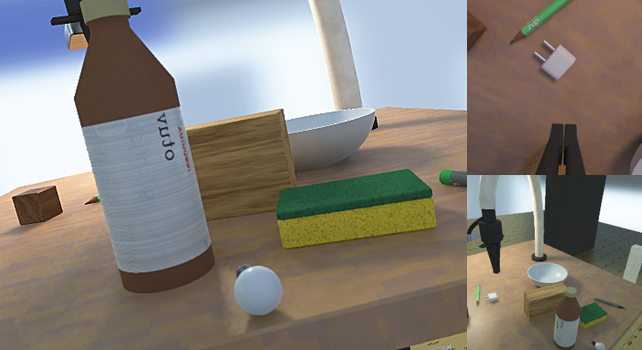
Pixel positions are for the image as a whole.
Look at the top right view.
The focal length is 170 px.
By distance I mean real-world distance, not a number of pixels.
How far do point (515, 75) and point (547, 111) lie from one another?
74mm

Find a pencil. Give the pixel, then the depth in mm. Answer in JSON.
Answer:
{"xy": [543, 15], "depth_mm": 200}

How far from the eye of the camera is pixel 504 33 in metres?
0.223

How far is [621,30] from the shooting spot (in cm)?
21.0

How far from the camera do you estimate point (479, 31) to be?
0.204 m

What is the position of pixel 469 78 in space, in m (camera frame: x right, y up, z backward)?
(-0.121, 0.014, -0.254)

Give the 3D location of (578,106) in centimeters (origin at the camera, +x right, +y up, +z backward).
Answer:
(3.7, -2.9, -26.3)

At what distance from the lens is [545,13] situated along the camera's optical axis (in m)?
0.199

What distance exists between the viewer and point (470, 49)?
236 millimetres

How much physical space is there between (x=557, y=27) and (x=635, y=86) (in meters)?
0.139

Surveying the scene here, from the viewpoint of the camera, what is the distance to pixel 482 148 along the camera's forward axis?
0.314m

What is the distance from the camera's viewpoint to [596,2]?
0.198m

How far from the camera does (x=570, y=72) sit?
9.40 inches

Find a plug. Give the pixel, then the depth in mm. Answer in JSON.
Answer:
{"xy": [556, 60], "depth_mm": 216}
